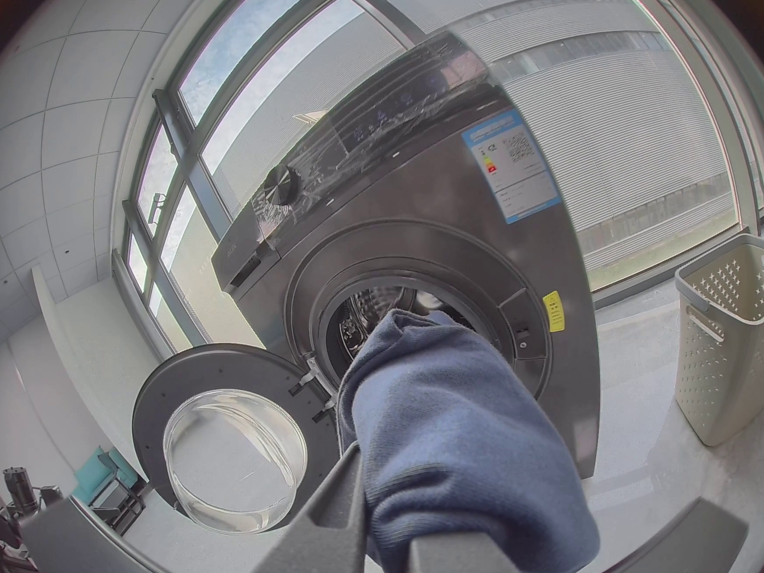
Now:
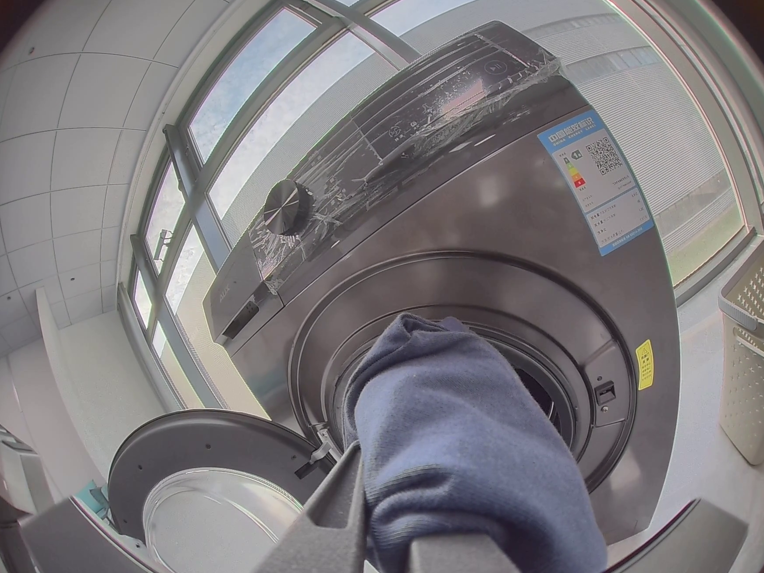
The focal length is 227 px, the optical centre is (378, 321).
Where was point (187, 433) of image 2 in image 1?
[204, 362]
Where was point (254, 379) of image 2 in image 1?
[256, 318]
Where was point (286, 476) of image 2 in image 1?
[281, 394]
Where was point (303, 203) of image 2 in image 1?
[294, 182]
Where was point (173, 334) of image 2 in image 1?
[169, 293]
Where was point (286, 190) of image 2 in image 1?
[281, 172]
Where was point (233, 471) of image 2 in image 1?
[241, 391]
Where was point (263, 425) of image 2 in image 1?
[264, 353]
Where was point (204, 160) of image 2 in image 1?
[196, 122]
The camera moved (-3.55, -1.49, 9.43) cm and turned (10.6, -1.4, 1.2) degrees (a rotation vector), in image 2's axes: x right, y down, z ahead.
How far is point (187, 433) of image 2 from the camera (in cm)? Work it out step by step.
Match in image 1: (204, 362)
Lens distortion: too large to triangulate
Estimated depth ~ 24.2 cm
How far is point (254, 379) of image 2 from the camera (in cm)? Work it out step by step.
Match in image 1: (256, 318)
Lens distortion: too large to triangulate
Estimated depth ~ 35.7 cm
